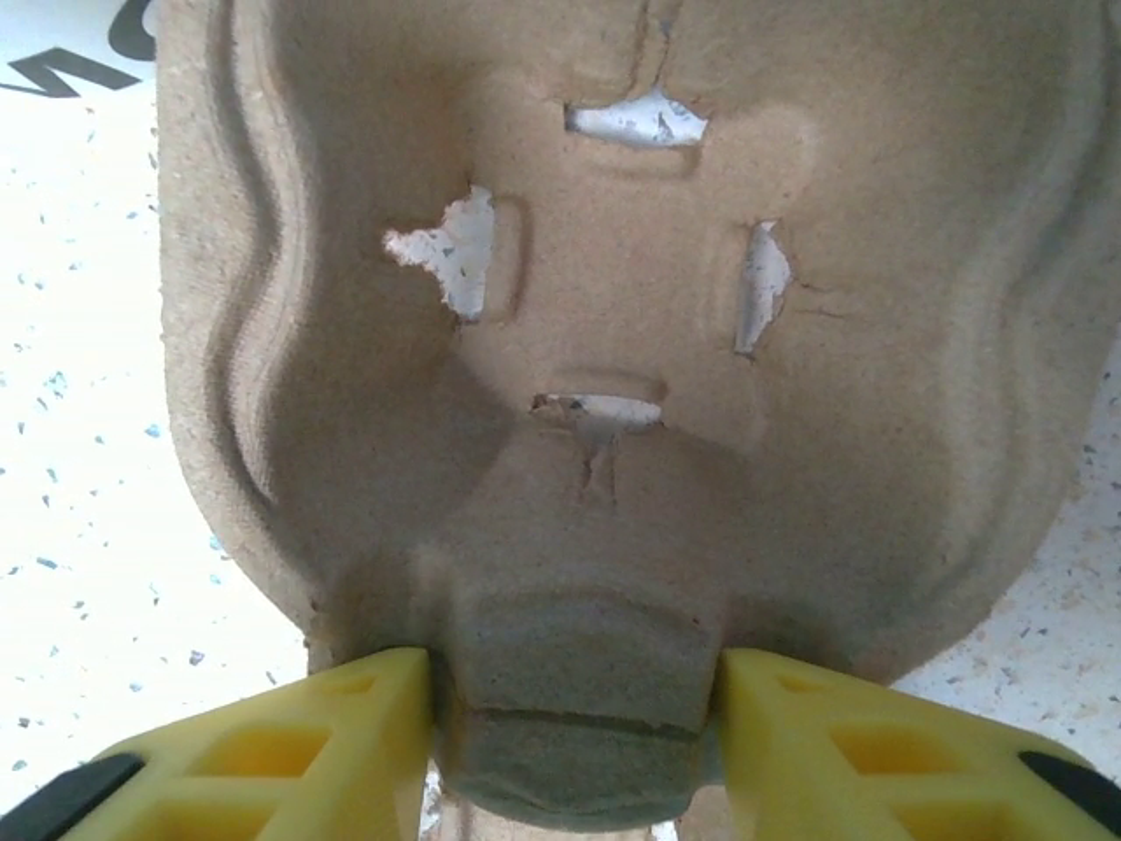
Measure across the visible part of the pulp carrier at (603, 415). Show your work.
Actual size ≈ 10.2 cm
Edges: (170, 415), (1086, 415)
Size in pixels = 1086 - 170 = 916 px
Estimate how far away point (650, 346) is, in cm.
11.5
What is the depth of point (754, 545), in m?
0.094
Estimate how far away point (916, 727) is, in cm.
6.9
